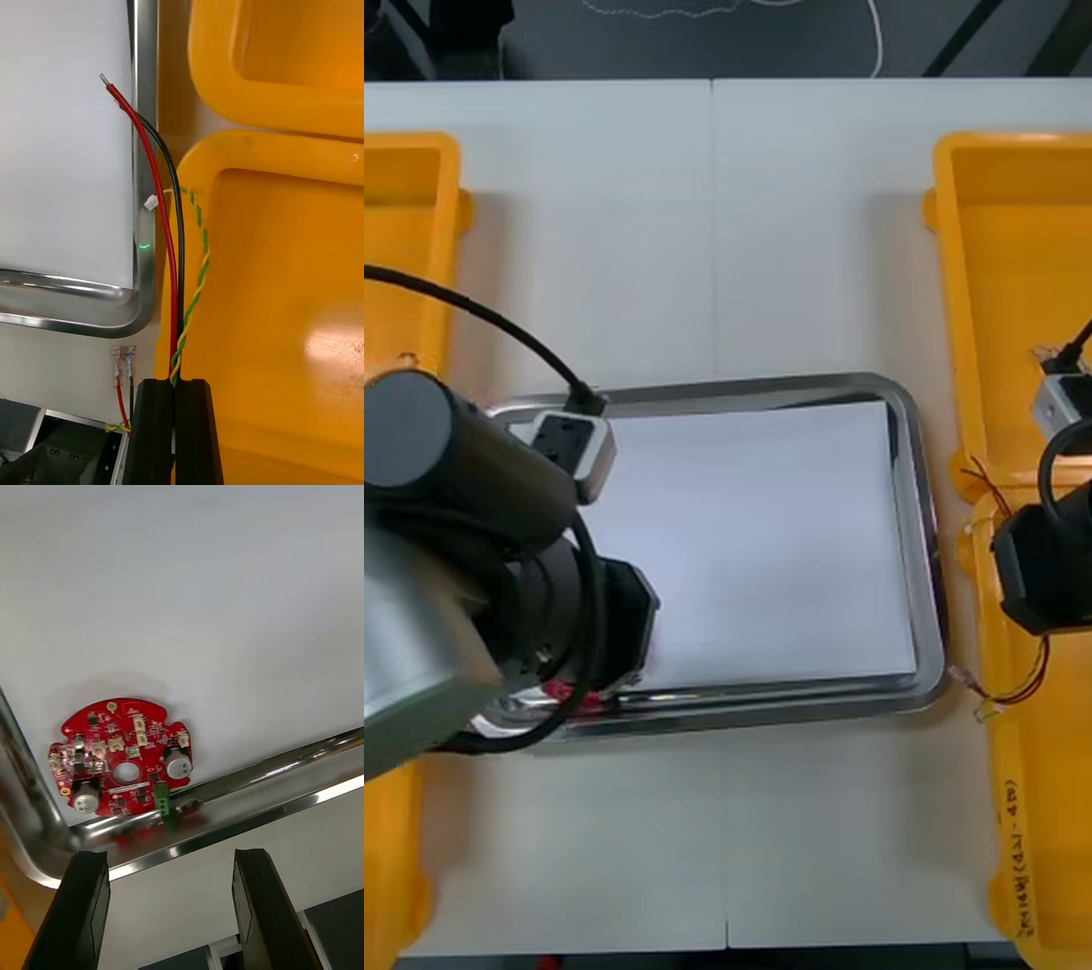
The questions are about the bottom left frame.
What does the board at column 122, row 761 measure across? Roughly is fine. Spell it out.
Nine centimetres
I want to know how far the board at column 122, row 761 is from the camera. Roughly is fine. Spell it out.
Twenty centimetres
